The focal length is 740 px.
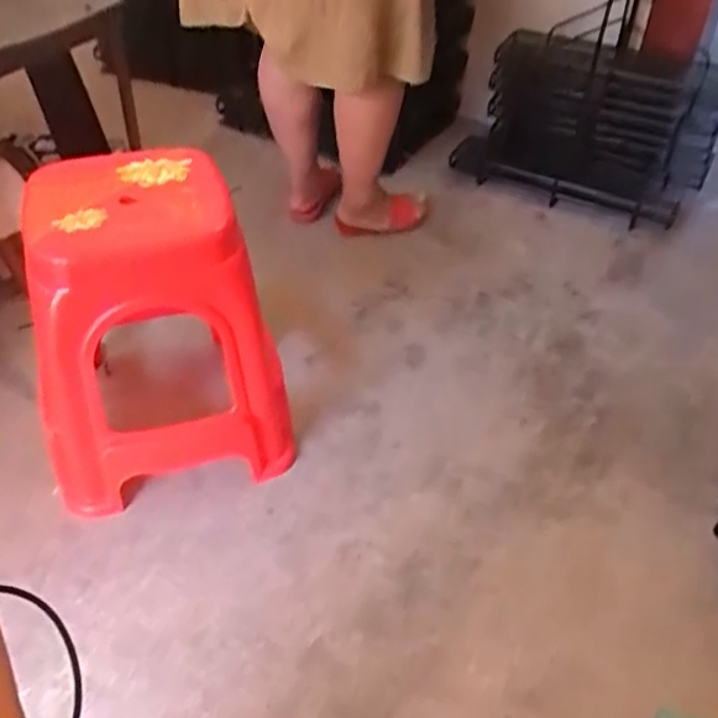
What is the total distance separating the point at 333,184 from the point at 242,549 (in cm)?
112.9

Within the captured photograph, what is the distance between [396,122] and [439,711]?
4.169 ft

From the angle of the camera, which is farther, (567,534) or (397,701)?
(567,534)

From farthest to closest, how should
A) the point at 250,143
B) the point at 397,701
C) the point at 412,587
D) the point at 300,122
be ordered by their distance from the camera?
the point at 250,143 → the point at 300,122 → the point at 412,587 → the point at 397,701

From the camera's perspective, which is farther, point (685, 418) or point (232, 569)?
point (685, 418)

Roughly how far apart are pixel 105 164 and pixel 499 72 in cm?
143.5

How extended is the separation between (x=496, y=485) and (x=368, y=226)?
88.3 centimetres

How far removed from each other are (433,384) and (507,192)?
742 millimetres

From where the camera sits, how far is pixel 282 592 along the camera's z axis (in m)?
1.159

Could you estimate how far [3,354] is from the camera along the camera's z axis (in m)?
1.774

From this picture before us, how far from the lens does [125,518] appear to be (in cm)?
126.4

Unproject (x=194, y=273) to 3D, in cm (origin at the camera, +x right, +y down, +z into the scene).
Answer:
(-23.7, -12.3, 107.1)

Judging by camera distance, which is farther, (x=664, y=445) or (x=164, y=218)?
(x=664, y=445)

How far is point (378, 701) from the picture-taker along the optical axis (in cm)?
102.8

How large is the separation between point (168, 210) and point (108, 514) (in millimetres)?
531

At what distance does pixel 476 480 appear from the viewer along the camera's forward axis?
138.3cm

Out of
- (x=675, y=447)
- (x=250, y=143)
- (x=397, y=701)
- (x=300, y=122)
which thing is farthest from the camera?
(x=250, y=143)

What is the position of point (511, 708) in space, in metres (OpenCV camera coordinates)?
(0.213, 0.490, 1.035)

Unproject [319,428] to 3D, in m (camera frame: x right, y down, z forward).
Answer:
(-0.079, 0.139, 1.491)

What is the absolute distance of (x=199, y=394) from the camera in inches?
61.42

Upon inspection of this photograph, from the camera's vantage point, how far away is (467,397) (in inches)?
61.70

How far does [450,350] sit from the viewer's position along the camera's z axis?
161.6 cm

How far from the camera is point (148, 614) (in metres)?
1.155
